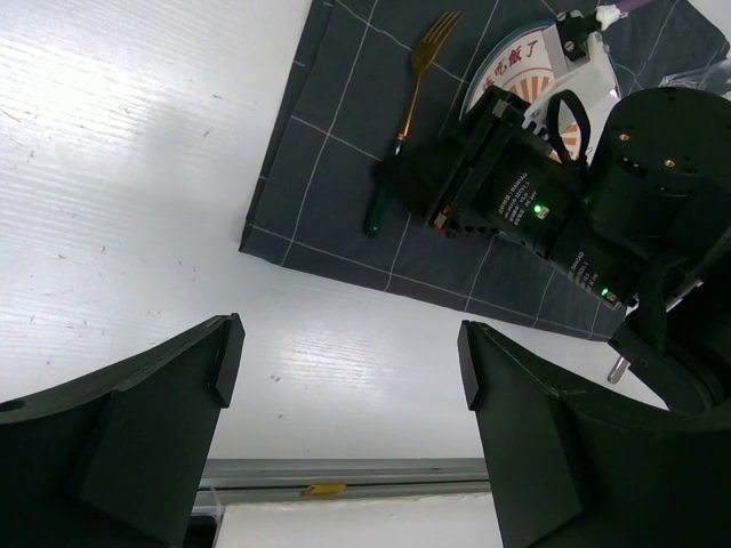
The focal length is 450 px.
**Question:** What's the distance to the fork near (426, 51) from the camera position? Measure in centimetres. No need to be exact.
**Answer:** About 36cm from the camera.

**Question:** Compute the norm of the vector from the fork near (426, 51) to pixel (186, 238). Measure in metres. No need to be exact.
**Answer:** It's about 0.24m.

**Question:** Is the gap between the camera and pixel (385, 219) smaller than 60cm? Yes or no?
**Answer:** yes

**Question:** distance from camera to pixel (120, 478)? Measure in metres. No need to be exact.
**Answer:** 0.08m.

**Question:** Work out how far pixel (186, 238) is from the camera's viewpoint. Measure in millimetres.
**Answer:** The depth is 337mm.

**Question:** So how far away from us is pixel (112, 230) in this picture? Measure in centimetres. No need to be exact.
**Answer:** The depth is 32cm.

